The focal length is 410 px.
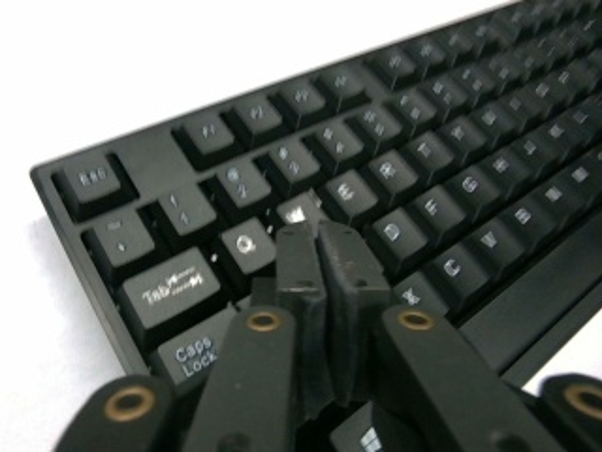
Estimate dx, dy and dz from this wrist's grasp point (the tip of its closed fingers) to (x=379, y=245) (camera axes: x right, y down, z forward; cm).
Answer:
(2.0, -0.1, 1.2)

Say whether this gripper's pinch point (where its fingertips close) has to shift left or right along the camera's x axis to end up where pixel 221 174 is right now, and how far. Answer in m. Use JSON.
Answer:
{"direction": "left", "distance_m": 0.028}

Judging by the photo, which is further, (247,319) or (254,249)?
(254,249)

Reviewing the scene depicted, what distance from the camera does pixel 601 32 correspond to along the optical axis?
0.216 m

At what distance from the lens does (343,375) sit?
0.078 meters

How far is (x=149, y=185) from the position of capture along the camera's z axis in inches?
4.68

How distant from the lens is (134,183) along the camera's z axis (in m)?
0.119

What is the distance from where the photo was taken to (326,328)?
8.1 cm

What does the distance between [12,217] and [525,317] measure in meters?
0.162

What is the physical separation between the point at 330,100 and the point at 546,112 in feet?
0.313

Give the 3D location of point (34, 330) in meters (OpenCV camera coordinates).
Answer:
(-0.075, 0.029, 0.110)

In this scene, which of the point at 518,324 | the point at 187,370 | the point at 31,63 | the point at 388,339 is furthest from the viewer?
the point at 31,63

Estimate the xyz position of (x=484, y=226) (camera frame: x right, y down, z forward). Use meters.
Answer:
(0.060, 0.000, 0.137)

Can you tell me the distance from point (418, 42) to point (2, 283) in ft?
0.590

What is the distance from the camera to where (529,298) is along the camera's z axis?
129 mm

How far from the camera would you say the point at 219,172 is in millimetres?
124

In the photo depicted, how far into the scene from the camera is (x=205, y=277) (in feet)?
0.353

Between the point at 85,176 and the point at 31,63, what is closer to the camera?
the point at 85,176

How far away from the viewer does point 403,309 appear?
0.237 feet

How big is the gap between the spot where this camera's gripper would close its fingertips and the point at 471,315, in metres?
0.051

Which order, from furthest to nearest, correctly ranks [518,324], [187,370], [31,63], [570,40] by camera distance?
1. [570,40]
2. [31,63]
3. [518,324]
4. [187,370]

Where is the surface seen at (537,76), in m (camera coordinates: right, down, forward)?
(0.107, -0.068, 0.190)

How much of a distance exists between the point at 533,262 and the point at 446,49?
3.92 inches

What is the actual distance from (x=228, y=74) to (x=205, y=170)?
7.1 cm

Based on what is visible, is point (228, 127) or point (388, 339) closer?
point (388, 339)

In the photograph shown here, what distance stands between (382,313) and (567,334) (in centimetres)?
9.1

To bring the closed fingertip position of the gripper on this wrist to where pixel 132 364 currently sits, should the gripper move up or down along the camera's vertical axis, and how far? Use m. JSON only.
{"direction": "down", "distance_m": 0.026}
